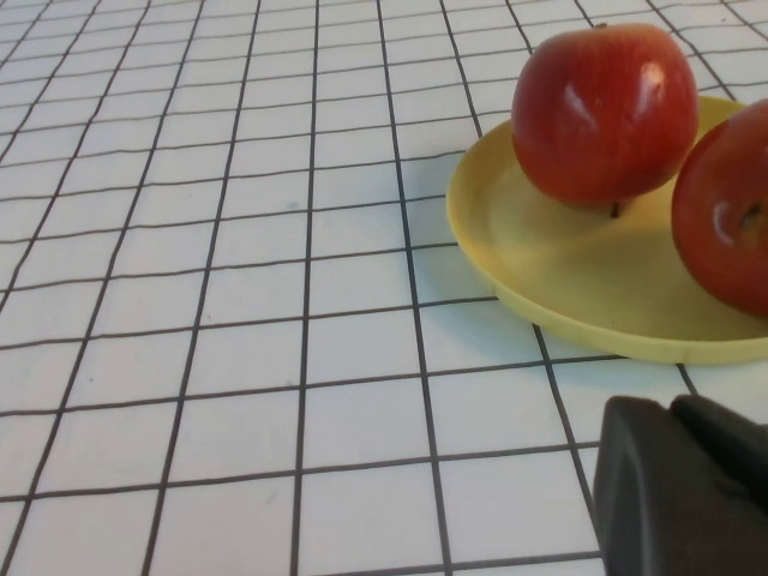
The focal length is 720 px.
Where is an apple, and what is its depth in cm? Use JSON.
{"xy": [606, 102], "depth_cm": 29.7}
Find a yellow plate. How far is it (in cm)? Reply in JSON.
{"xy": [601, 281], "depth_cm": 30.9}
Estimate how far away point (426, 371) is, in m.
0.286
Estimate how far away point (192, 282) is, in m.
0.343
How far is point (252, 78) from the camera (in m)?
0.495
